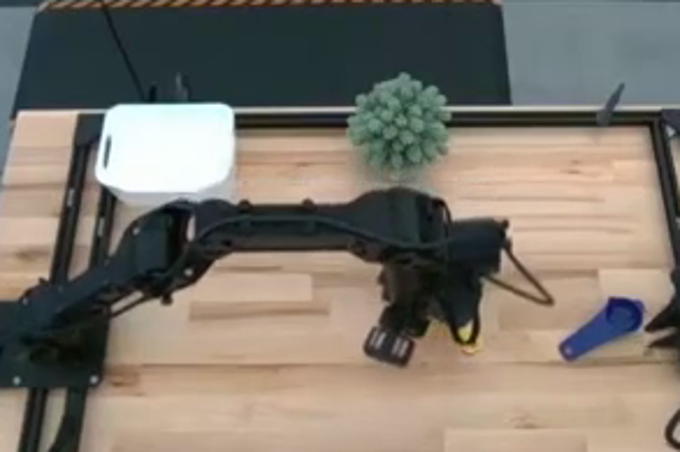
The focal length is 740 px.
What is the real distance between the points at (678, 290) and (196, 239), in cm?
44.9
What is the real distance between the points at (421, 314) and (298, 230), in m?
0.21
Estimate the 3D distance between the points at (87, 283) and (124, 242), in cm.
9.0
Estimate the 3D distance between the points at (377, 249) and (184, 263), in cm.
19.0
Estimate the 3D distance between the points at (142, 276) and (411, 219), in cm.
27.7
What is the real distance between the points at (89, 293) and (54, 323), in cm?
9.4
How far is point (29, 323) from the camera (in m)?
0.91
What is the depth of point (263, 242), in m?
0.73
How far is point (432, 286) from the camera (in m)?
0.86
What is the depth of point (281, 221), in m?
0.73
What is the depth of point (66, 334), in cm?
90.5
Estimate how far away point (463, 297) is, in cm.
85.9
